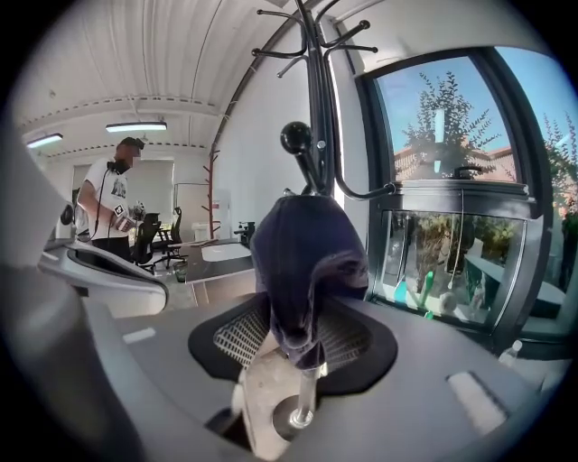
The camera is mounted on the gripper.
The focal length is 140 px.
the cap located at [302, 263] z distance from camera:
10.2 cm
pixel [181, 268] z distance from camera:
215.2 cm
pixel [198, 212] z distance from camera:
287.7 cm
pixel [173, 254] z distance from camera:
231.6 cm
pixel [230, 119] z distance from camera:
162.0 cm
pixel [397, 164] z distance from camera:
49.3 cm
